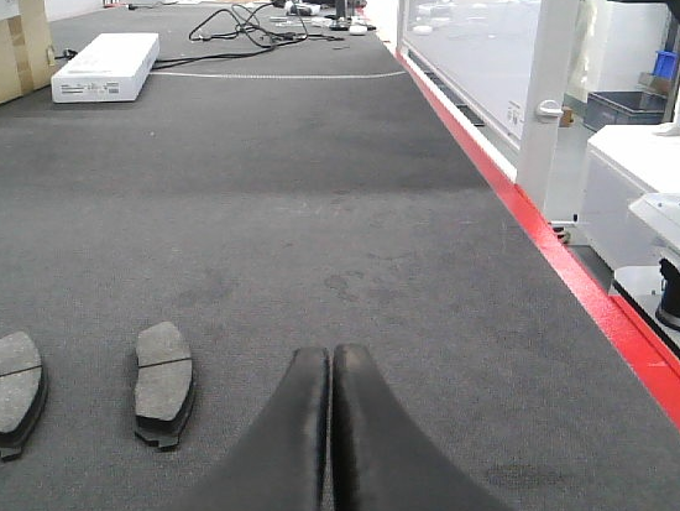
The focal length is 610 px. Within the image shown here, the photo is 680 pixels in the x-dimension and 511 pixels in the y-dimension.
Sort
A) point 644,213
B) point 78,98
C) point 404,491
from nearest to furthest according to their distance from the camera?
point 404,491, point 78,98, point 644,213

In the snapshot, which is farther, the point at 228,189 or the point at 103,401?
the point at 228,189

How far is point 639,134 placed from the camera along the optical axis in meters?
2.209

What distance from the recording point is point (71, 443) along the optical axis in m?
0.344

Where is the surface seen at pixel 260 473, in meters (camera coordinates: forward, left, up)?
(0.081, 0.010, -0.028)

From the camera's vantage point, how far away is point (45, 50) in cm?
118.5

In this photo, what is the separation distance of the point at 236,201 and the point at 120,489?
1.302 ft

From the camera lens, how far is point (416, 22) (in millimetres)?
1541

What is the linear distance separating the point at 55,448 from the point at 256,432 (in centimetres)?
29.8

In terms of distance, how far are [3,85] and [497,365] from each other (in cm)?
100.5

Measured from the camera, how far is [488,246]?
577mm

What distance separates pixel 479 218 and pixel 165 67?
40.36 inches

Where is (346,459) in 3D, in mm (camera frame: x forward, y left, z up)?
(89, -1, -29)

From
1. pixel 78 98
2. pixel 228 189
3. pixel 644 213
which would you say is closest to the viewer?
pixel 228 189

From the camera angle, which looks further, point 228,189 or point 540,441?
point 228,189

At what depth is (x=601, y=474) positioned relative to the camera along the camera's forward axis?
1.092ft

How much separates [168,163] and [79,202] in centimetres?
15.3

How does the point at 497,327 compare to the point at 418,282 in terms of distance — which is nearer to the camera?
the point at 497,327

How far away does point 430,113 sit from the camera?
1.037 metres

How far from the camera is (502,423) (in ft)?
1.200

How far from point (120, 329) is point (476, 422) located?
0.255m

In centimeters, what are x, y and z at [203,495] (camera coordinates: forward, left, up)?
(7.5, 1.7, -2.9)

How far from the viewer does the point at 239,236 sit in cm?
58.9
